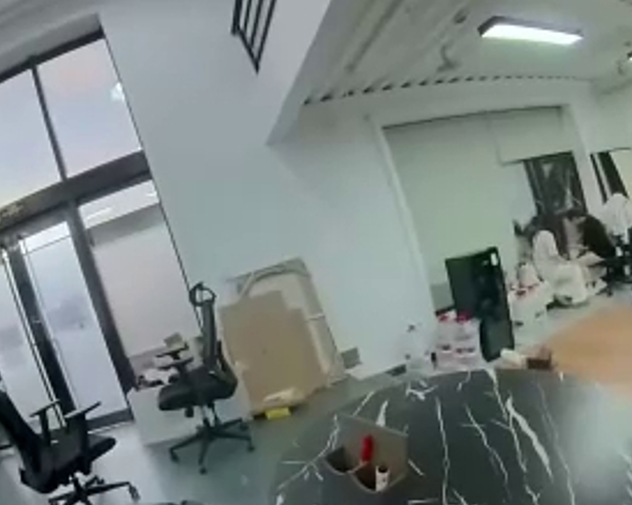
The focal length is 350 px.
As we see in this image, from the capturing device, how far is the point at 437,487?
58.2 centimetres

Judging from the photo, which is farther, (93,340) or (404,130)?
(404,130)

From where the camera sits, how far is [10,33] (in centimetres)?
280.9

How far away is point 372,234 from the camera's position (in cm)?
389.4

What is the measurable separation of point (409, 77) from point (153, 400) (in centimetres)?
413.8

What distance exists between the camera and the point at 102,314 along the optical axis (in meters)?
3.138

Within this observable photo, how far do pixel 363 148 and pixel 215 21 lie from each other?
2.121 metres

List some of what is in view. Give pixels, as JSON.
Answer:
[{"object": "table", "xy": [517, 478]}]

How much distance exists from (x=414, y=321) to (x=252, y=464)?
251.0 centimetres

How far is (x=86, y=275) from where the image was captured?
3.135m

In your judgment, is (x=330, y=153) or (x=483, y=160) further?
(x=483, y=160)

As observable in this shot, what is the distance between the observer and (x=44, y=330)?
2.914 meters

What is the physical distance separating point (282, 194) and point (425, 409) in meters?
2.961

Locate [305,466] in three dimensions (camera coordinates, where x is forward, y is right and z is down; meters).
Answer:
(0.735, 0.004, 0.490)

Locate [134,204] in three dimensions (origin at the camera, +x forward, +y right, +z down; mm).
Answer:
(3396, -1853, -584)

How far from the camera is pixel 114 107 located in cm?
344.1

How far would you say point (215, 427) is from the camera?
237.7 cm
